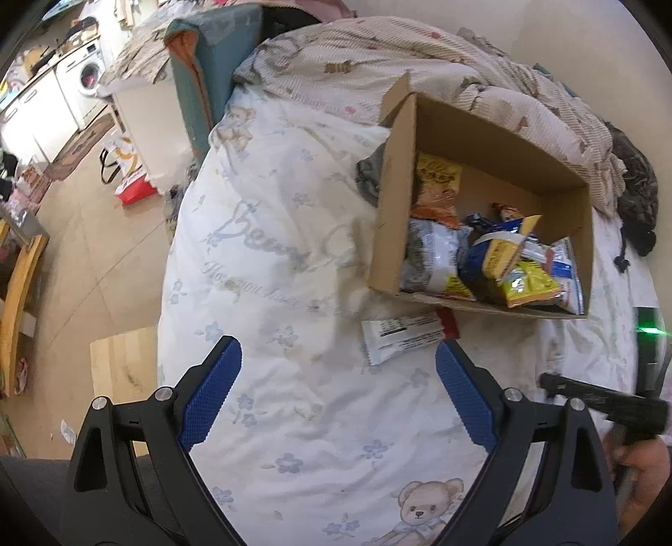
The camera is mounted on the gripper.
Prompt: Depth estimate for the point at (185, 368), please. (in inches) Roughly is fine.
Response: 8 inches.

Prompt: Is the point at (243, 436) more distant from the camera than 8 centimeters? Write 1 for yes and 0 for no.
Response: 1

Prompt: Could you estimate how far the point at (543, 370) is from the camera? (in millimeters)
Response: 246 millimeters.

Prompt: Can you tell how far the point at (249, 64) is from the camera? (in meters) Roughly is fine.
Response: 0.46 meters.

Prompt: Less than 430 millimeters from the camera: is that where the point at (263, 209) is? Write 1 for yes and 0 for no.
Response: 1

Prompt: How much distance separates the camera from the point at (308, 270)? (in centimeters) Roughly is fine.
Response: 28 centimeters.

